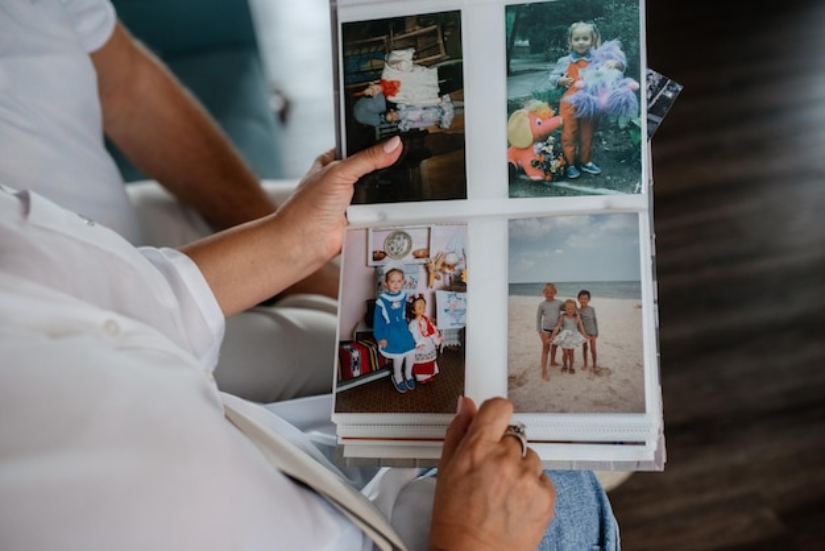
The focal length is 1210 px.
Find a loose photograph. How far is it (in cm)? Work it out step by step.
Position in the image: (576, 314)
Endpoints: (573, 216), (576, 411)
Size in pixels = sqrt((576 - 573)^2 + (411 - 216)^2) = 195 px
Actual size ≈ 14.7 cm
Distance = focal length * actual size / size in pixels = 1210 * 14.7 / 195 = 91.2 cm
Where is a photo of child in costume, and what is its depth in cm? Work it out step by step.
Position in the image: (402, 319)
Endpoints: (392, 411), (414, 224)
Size in pixels = sqrt((414 - 392)^2 + (411 - 224)^2) = 188 px
Actual size ≈ 14.7 cm
Distance = focal length * actual size / size in pixels = 1210 * 14.7 / 188 = 94.6 cm
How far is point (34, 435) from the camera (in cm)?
74.5
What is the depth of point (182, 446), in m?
0.784
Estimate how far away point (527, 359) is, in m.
0.919
